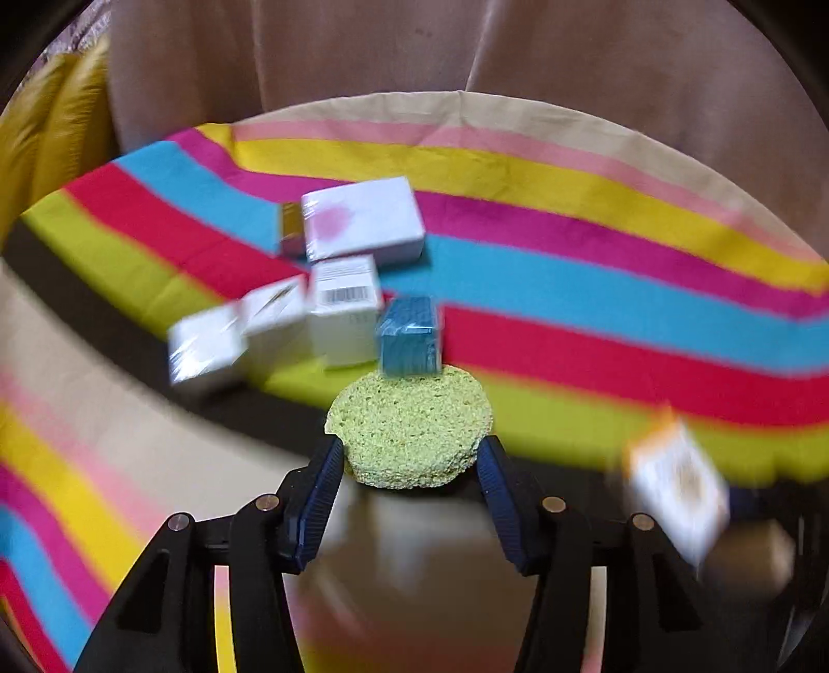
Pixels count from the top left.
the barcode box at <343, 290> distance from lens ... 0.17 m
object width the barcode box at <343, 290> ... 0.04 m
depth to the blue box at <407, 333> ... 0.14 m
